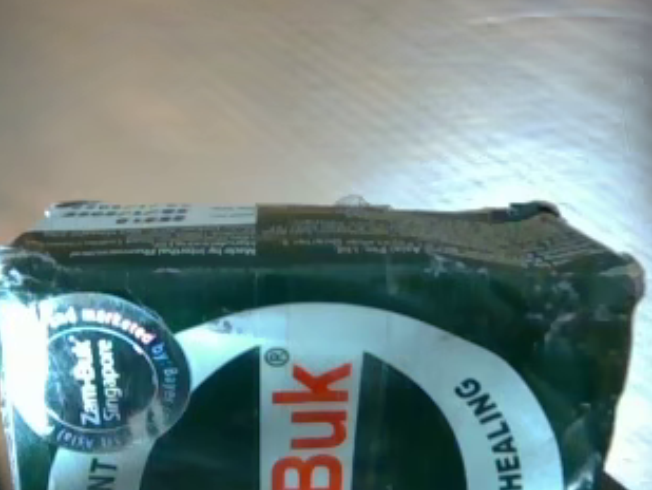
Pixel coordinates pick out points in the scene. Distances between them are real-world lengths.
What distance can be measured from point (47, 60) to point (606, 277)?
0.237 meters

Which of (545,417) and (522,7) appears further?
(522,7)

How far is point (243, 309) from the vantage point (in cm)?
6.3

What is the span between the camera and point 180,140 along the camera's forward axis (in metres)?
0.216

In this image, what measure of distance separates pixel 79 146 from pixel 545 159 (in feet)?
0.575

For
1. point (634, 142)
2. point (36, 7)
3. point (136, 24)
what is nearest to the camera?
point (634, 142)

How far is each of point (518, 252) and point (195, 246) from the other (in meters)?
0.032

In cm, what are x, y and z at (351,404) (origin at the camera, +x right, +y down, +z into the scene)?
(0.2, 1.5, 6.6)

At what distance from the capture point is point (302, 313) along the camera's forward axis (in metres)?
0.063

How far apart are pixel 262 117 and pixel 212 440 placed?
0.452 ft

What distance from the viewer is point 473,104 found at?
6.05 inches

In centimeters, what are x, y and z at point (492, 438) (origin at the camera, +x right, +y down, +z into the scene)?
(1.6, 1.9, 6.8)

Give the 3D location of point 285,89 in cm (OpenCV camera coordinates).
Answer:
(-1.1, -4.2, 18.5)

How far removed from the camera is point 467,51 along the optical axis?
0.496ft

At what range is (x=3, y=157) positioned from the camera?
291 mm

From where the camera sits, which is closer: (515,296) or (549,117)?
(515,296)

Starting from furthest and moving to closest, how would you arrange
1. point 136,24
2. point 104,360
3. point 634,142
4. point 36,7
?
point 36,7 → point 136,24 → point 634,142 → point 104,360

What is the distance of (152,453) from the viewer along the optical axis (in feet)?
0.216

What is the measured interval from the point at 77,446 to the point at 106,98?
191 mm

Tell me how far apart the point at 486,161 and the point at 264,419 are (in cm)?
10.5

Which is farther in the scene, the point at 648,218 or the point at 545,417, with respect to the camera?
the point at 648,218

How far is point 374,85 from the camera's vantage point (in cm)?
16.7

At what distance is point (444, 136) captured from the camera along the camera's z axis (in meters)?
0.160
